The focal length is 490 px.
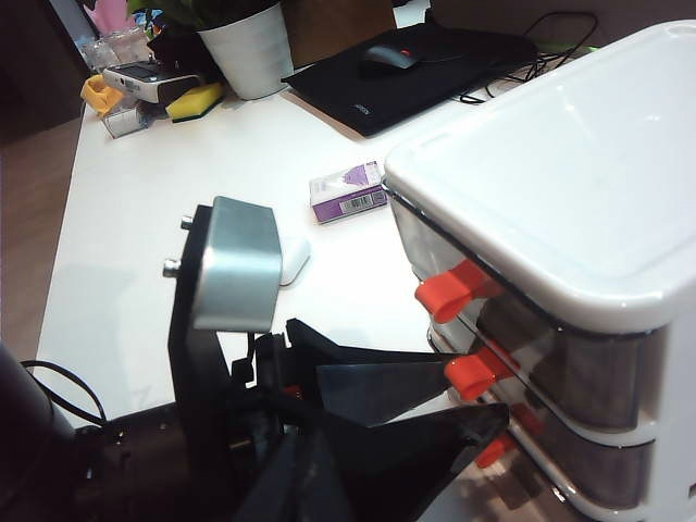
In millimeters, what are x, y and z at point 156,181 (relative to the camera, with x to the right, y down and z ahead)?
(-292, -115, 731)

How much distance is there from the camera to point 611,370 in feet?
0.421

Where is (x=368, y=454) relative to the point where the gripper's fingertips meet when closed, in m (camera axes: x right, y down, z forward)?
(0.014, 0.028, 0.070)

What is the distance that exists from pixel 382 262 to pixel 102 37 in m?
1.217

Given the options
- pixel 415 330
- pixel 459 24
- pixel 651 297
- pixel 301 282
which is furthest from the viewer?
pixel 459 24

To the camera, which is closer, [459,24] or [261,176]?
[261,176]

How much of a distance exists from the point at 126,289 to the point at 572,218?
0.468 metres

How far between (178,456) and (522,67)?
667mm

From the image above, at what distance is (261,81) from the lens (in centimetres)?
91.8

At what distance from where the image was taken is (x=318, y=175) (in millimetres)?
593

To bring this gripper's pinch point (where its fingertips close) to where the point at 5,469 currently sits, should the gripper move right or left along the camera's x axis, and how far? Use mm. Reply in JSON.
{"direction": "left", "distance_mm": 96}

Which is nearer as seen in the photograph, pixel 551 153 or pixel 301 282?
pixel 551 153

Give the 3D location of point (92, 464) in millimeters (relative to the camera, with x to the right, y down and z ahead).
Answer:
(-94, 74, 178)

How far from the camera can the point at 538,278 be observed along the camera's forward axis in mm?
131

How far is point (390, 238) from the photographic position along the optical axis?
1.459ft

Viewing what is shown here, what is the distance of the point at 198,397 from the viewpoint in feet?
0.514

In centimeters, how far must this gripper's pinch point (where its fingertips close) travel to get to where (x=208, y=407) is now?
7.9

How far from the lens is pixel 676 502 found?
18.0 cm

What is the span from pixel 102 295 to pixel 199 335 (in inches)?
16.37

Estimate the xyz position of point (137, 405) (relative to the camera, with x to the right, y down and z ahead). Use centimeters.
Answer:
(-16.0, 10.8, 36.7)

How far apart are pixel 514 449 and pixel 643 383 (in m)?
0.137

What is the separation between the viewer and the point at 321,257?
0.453m

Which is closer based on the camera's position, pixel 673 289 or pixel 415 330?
pixel 673 289

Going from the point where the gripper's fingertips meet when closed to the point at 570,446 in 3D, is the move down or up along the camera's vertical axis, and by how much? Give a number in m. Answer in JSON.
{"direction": "down", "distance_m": 0.026}

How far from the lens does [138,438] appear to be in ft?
0.598

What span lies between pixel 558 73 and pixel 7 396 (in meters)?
0.250

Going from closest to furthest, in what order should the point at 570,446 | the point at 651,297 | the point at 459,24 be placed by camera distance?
the point at 651,297 → the point at 570,446 → the point at 459,24
